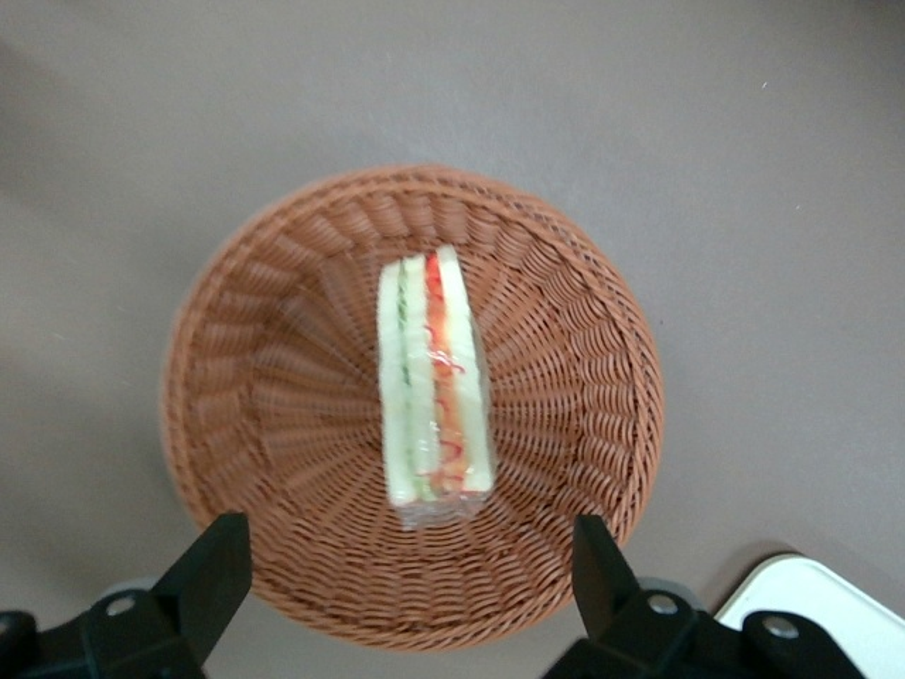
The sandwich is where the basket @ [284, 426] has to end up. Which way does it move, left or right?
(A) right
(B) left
(A) right
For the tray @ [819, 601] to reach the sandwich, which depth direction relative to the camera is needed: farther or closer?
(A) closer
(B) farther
(A) closer
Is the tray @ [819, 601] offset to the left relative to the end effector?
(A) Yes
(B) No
(B) No
